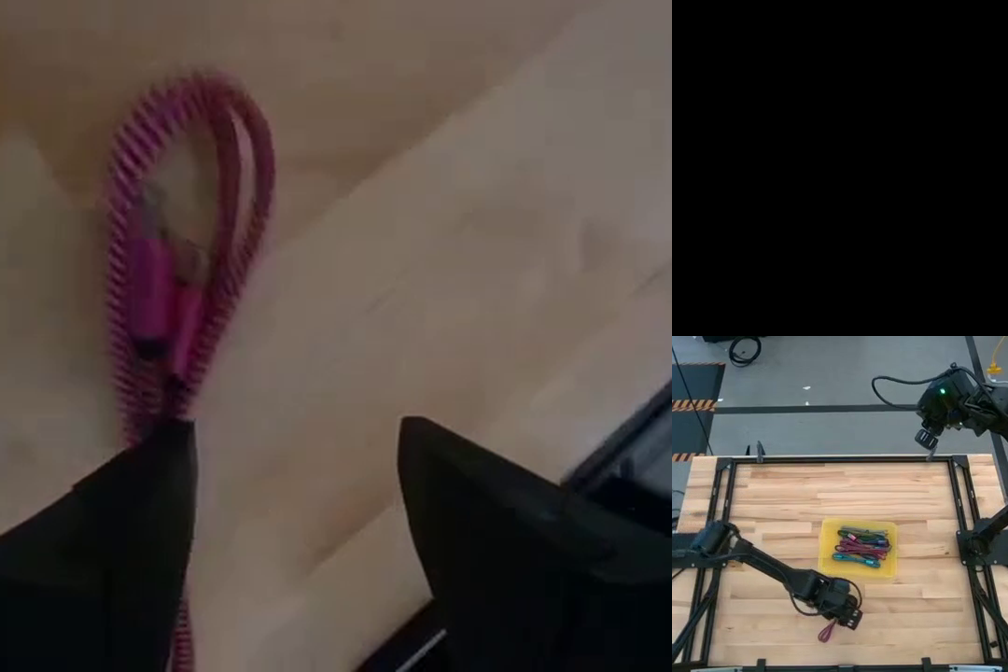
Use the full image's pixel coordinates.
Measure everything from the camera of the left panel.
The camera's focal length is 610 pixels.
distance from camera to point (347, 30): 12.5 cm.
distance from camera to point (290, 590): 17.9 cm.
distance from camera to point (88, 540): 5.8 cm.
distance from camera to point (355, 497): 18.0 cm.
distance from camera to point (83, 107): 10.0 cm.
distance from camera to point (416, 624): 21.2 cm.
